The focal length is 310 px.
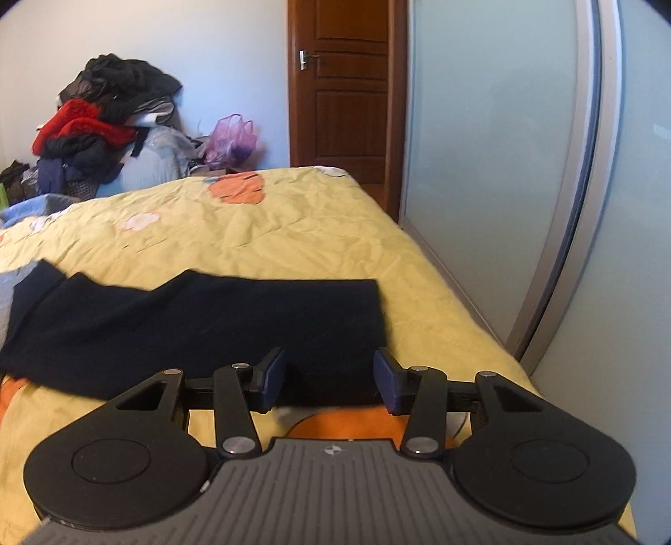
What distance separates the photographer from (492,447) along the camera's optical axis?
0.052 metres

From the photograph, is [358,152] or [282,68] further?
[358,152]

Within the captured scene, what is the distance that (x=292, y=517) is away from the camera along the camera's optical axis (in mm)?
38

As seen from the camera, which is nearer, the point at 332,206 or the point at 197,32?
the point at 332,206

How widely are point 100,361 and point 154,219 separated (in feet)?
0.776

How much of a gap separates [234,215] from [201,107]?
74.66 inches

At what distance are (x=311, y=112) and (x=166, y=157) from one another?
0.959 meters

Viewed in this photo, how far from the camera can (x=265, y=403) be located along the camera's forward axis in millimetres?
90

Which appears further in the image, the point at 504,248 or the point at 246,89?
the point at 246,89

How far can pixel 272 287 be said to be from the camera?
8.13 inches

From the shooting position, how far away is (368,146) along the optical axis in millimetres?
2005

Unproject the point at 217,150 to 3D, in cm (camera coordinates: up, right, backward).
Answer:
(75.5, -66.9, -160.7)

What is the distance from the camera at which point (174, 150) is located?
4.746 ft

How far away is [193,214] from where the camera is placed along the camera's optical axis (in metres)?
0.337

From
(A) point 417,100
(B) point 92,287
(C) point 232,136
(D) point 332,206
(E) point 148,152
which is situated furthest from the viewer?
(C) point 232,136

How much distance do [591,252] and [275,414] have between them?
1.754 ft

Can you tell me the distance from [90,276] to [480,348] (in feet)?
1.076

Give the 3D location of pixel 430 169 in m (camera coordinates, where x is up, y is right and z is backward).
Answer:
(0.340, 0.296, -0.880)

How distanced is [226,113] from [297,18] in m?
0.797

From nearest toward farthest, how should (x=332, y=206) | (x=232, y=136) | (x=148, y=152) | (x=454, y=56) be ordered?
(x=332, y=206) < (x=454, y=56) < (x=148, y=152) < (x=232, y=136)

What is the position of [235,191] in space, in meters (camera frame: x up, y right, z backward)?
(0.120, -0.130, -0.392)

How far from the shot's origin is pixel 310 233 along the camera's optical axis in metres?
0.286

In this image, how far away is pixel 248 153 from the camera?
1718mm
